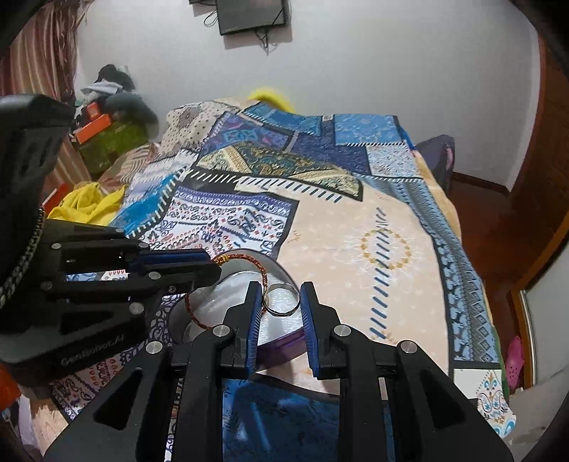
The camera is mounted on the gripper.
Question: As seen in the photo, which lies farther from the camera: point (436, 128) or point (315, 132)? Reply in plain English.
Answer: That would be point (436, 128).

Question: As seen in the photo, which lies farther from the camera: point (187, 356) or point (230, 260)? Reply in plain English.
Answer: That would be point (230, 260).

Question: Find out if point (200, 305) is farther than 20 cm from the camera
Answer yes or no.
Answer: No

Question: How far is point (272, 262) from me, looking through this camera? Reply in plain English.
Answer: Maybe 17.5 cm.

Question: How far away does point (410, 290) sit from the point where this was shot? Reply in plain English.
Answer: Approximately 16.3 cm.

